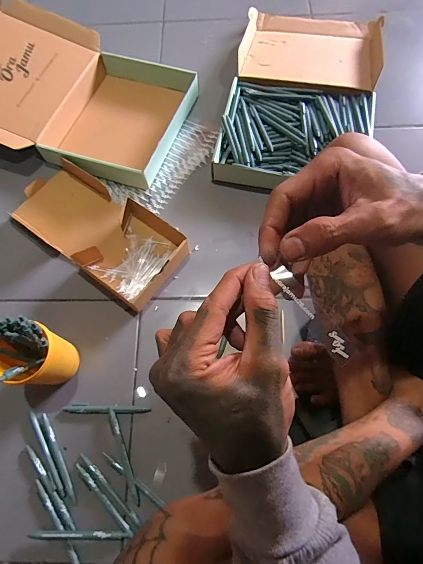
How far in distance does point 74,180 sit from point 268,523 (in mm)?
674

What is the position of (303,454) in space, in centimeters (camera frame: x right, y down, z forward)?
(9.7, 18.3, 33.1)

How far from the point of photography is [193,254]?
2.033 feet

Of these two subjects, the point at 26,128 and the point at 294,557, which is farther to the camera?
the point at 26,128

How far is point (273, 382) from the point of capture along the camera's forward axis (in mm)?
184

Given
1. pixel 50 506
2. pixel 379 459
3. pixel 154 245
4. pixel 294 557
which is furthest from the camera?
pixel 154 245

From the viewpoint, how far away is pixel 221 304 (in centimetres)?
19.5

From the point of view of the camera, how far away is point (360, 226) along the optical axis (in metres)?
0.20

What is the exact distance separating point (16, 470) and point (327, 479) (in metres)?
0.46

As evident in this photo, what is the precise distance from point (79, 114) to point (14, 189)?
21.1 cm

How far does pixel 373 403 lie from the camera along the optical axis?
410 millimetres

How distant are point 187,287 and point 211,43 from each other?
0.66 meters

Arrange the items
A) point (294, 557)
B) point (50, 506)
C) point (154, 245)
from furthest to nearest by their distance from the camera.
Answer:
point (154, 245) → point (50, 506) → point (294, 557)

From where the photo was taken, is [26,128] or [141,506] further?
[26,128]

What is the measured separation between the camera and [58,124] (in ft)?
2.23

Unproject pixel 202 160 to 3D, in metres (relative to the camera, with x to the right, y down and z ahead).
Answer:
(-0.020, -0.261, 0.698)

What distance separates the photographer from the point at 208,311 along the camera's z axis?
0.19 metres

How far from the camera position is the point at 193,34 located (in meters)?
0.84

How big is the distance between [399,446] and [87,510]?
433 millimetres

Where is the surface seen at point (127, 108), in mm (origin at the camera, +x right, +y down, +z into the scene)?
(-188, -389, 725)

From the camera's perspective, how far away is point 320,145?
0.65m

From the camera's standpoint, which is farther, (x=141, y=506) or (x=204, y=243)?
(x=204, y=243)

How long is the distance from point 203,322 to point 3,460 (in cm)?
50.8
